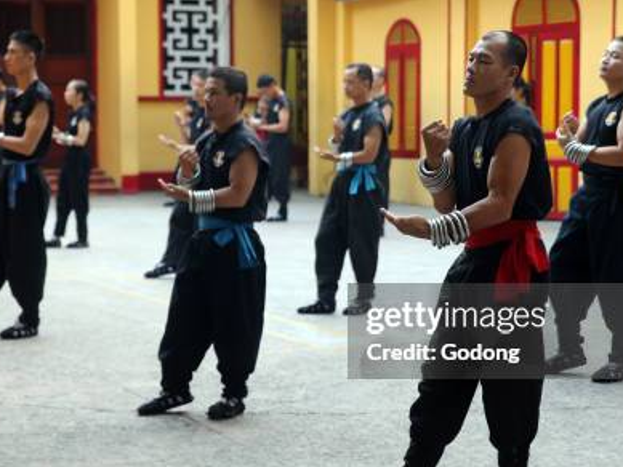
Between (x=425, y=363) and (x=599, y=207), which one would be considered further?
(x=599, y=207)

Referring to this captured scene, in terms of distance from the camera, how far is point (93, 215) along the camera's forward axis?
18371mm

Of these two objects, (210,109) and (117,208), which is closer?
(210,109)

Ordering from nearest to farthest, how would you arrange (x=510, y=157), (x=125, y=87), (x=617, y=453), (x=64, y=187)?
(x=510, y=157) < (x=617, y=453) < (x=64, y=187) < (x=125, y=87)

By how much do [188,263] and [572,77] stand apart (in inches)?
426

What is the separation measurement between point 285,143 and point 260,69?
5216 mm

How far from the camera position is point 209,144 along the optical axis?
22.0 feet

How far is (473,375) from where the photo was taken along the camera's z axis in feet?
16.2

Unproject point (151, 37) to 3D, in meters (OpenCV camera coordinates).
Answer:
(-2.65, -3.25, 22.81)

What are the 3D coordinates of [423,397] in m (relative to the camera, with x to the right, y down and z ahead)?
(0.40, 0.59, 4.99)

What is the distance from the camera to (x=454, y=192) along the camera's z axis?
16.8 feet

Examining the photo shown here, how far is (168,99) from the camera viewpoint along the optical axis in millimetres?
23034

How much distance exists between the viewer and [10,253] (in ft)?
28.7

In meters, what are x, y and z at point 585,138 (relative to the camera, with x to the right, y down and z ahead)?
(1.51, -0.53, 7.70)

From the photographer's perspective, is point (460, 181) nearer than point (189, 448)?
Yes

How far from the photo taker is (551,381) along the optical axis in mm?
7632

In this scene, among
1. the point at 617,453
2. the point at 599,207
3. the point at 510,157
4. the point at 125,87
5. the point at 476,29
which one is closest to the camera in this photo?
the point at 510,157

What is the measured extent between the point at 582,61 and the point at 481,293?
1198cm

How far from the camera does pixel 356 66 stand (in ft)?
32.1

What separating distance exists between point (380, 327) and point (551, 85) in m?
8.03

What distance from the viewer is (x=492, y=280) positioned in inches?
196

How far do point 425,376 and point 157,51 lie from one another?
18501mm

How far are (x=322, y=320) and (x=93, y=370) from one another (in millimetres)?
2263
